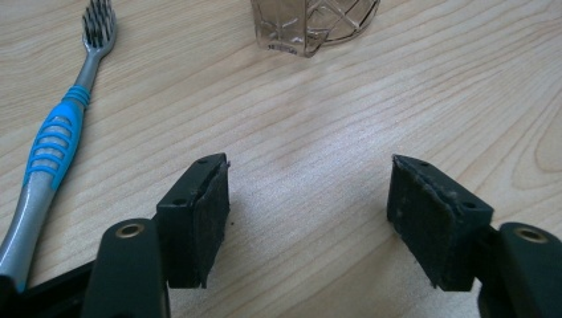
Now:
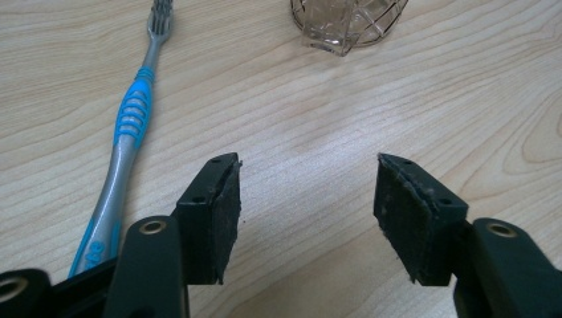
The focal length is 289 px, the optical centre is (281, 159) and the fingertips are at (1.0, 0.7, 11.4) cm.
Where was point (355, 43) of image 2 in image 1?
[325, 40]
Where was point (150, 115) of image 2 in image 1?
[77, 145]
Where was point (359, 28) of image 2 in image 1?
[329, 23]
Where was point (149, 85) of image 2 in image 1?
[77, 108]
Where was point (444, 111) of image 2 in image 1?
[436, 115]
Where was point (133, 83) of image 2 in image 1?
[55, 107]
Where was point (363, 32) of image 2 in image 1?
[333, 27]
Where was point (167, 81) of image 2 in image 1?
[105, 101]
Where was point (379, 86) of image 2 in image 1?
[356, 89]
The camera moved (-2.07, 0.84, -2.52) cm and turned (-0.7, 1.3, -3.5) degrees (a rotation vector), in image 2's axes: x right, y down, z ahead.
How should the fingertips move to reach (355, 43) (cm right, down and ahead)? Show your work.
In image 1: (325, 40)
Lens distortion: small
Corrected for the turn = (325, 40) rotated by (0.7, -1.3, 3.5) degrees = (326, 39)
Shift in x = 326 − 355 = -29 px
Pixels from centre = 326 − 281 = 45 px
Depth = (focal length × move right − pixels from centre × move ahead) ÷ shift = (289 × (-2.07) − 45 × (-2.52)) ÷ (-29) = (-598.23 − (-113.4)) ÷ (-29) = -484.83 ÷ (-29) = 16.7 cm
Right of the camera = (x − centre x) × depth ÷ focal length = (355 − 281) × 16.7 ÷ 289 = 4.3 cm
Down from the camera = (y − centre y) × depth ÷ focal length = (43 − 159) × 16.7 ÷ 289 = -6.7 cm
From the fingertips = (right, down, depth) − fingertips = (4.3, -6.7, 16.7) − (1.0, 0.7, 11.4) = (3.3, -7.4, 5.3) cm
Would closing now pinch that exact spot? no
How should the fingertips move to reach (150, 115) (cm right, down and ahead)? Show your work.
In image 1: (77, 145)
Lens distortion: small
Corrected for the turn = (77, 145) rotated by (0.7, -1.3, 3.5) degrees = (68, 128)
Shift in x = 68 − 150 = -82 px
Pixels from centre = 68 − 281 = -213 px
Depth = (focal length × move right − pixels from centre × move ahead) ÷ shift = (289 × (-2.07) − (-213) × (-2.52)) ÷ (-82) = (-598.23 − 536.76) ÷ (-82) = -1134.99 ÷ (-82) = 13.8 cm
Right of the camera = (x − centre x) × depth ÷ focal length = (150 − 281) × 13.8 ÷ 289 = -6.3 cm
Down from the camera = (y − centre y) × depth ÷ focal length = (115 − 159) × 13.8 ÷ 289 = -2.1 cm
From the fingertips = (right, down, depth) − fingertips = (-6.3, -2.1, 13.8) − (1.0, 0.7, 11.4) = (-7.3, -2.8, 2.4) cm
Would closing now pinch that exact spot? no
